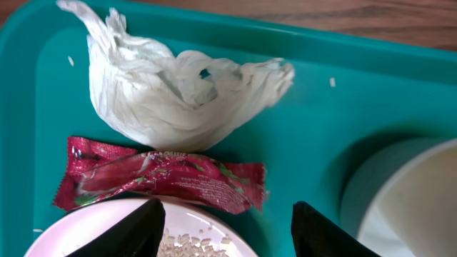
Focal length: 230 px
Q: The red printed wrapper gets reached by a sideways scan starting at the image centre if the scan goes which way, left or right?
A: Left.
Q: For the red printed wrapper to switch to the other side of the gripper, must it move left or right in the camera's view?
A: Right.
Q: Which side of the frame should the arm head for if it wants to avoid the plate at pixel <83, 225>: right or left?
A: Right.
